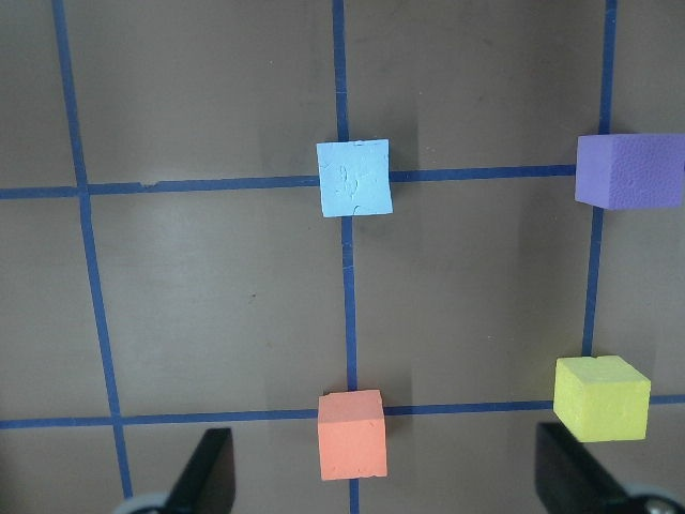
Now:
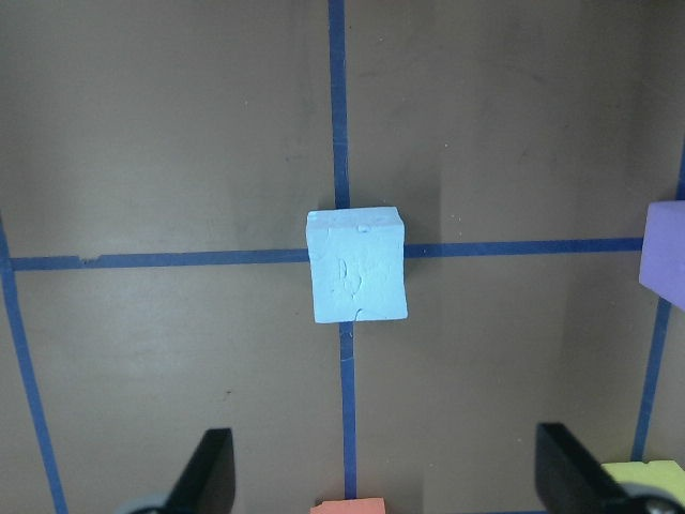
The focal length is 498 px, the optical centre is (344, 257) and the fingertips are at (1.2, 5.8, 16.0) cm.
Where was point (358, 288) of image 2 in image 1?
[355, 189]
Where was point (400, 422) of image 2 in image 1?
[392, 321]
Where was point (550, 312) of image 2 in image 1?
[507, 226]
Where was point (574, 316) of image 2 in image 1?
[526, 229]
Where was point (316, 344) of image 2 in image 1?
[324, 254]
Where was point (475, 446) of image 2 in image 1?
[453, 342]
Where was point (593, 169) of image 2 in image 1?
[533, 111]
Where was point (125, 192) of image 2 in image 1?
[179, 131]
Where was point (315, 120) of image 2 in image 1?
[322, 75]
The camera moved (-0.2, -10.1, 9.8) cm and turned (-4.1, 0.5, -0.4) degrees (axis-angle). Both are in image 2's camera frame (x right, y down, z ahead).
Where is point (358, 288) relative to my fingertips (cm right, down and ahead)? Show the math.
Match in image 1: (355, 189)
Lens distortion: small
With the camera's turn undone = (355, 189) rotated by (4.1, -0.5, 0.4) degrees = (351, 152)
Disparity in y = 152 - 288 = -136 px
Pixels from centre = 152 - 257 = -105 px
Depth = (focal length * move down - pixels from centre * move ahead) / disparity = (498 * (-10.1) - (-105) * 9.8) / (-136) = (-5029.8 - (-1029)) / (-136) = -4000.8 / (-136) = 29.4 cm
Right of the camera = (x - centre x) * depth / focal length = (358 - 344) * 29.4 / 498 = 0.8 cm
Down from the camera = (y - centre y) * depth / focal length = (288 - 257) * 29.4 / 498 = 1.8 cm
From the fingertips = (right, down, depth) - fingertips = (0.8, 1.8, 29.4) - (1.2, 5.8, 16.0) = (-0.4, -4.0, 13.4) cm
Between the fingers? no
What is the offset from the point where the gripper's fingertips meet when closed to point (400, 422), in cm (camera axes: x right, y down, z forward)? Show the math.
Match in image 1: (392, 321)
Lens distortion: small
With the camera's turn undone = (392, 321) rotated by (4.1, -0.5, 0.4) degrees = (387, 285)
Disparity in y = 285 - 422 = -137 px
Pixels from centre = 285 - 257 = 28 px
Depth = (focal length * move down - pixels from centre * move ahead) / disparity = (498 * (-10.1) - 28 * 9.8) / (-137) = (-5029.8 - 274.4) / (-137) = -5304.2 / (-137) = 38.7 cm
Right of the camera = (x - centre x) * depth / focal length = (400 - 344) * 38.7 / 498 = 4.4 cm
Down from the camera = (y - centre y) * depth / focal length = (422 - 257) * 38.7 / 498 = 12.8 cm
From the fingertips = (right, down, depth) - fingertips = (4.4, 12.8, 38.7) - (1.2, 5.8, 16.0) = (3.2, 7.0, 22.7) cm
Between the fingers? no
